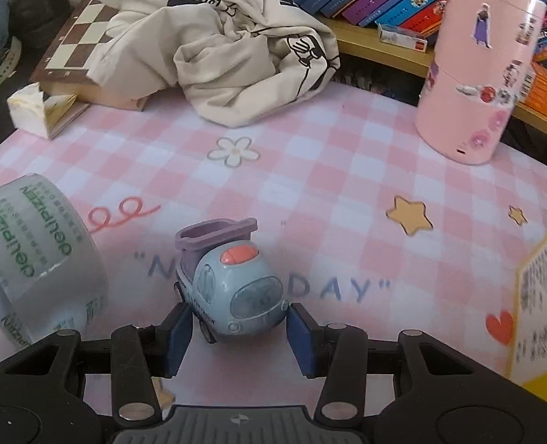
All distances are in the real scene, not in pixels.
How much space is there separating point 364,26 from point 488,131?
0.215 meters

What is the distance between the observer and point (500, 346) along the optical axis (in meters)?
0.172

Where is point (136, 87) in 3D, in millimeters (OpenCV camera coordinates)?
(-117, -119, 267)

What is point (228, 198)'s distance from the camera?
237mm

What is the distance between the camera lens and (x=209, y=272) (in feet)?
0.419

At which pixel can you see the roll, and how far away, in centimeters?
[36,254], 10.9 centimeters

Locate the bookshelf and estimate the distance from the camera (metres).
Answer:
(388, 46), 0.334 metres

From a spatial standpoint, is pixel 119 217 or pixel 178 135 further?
pixel 178 135

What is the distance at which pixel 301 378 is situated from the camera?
0.535ft

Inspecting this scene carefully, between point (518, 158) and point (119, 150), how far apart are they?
0.390 meters

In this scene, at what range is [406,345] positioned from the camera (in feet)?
0.263

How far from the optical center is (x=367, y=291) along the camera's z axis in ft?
0.642

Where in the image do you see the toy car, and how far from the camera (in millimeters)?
(235, 287), 122 millimeters

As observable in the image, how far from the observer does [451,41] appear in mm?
219

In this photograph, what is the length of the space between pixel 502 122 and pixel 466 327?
17.6 centimetres

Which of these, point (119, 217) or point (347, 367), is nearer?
point (347, 367)

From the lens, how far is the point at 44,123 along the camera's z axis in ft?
0.870

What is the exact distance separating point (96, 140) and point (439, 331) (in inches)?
12.15

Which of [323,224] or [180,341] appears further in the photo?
[323,224]

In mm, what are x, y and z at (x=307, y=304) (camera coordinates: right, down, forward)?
(19, 46, 190)
